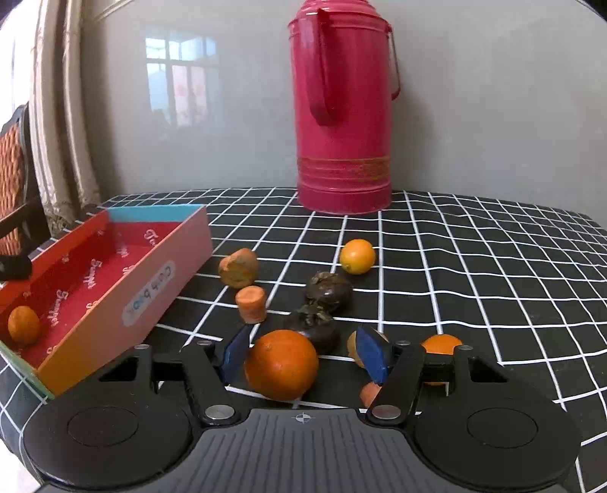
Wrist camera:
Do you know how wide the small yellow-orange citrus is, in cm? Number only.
3.3
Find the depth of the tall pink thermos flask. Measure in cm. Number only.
31.2
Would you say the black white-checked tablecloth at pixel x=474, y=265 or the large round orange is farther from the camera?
black white-checked tablecloth
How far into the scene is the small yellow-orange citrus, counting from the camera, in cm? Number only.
24.6
